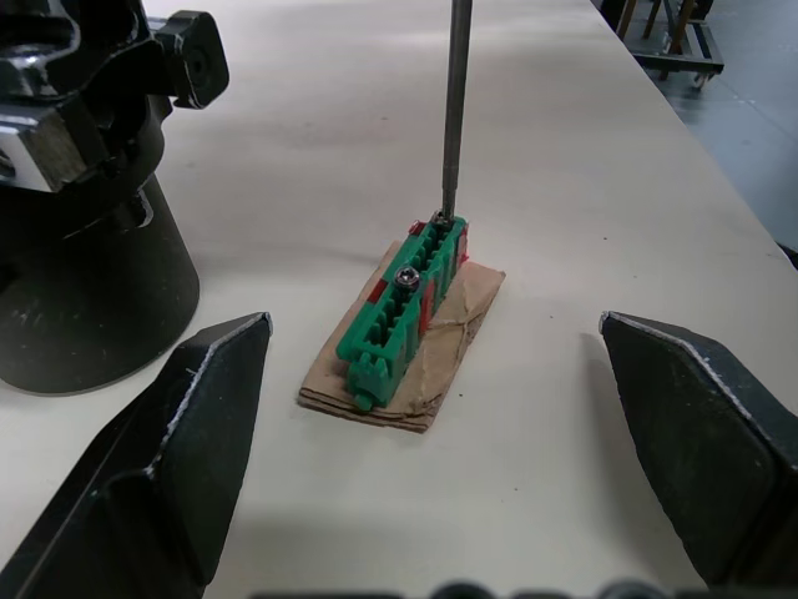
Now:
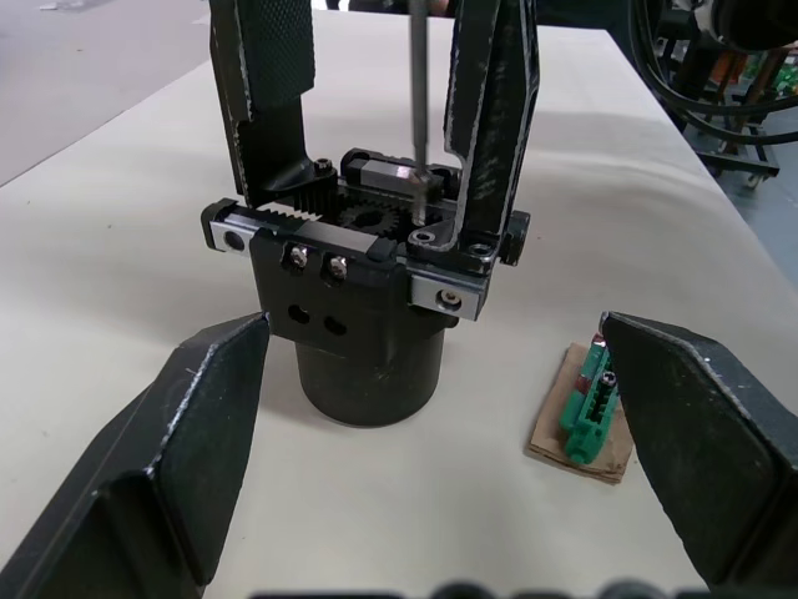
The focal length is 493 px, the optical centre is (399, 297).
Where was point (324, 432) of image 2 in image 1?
[3, 406]
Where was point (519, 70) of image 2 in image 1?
moved
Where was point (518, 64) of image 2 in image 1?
moved
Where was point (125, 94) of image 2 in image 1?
out of view
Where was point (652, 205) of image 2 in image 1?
[536, 69]
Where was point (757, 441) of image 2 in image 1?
on the gripper
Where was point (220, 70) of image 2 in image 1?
out of view
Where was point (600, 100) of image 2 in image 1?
out of view
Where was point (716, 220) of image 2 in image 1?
[612, 78]
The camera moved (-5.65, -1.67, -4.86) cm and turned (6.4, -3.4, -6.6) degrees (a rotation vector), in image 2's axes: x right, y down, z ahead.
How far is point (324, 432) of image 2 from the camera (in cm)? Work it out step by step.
Same point in image 1: (3, 406)
Lens distortion: small
Without the rotation = (3, 406) rotated by (-6.4, 3.4, 6.6) degrees = (27, 415)
Parallax in x = 27 - 324 = -297 px
Pixels from centre = 27 - 399 = -372 px
Depth = (focal length * move right - pixels from centre * move ahead) / parallax = (493 * (-5.65) - (-372) * (-4.86)) / (-297) = (-2785.45 - 1807.92) / (-297) = -4593.37 / (-297) = 15.5 cm
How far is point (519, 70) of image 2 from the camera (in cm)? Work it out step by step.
Same point in image 1: it moved, so can't triangulate
Depth ~ 8.3 cm
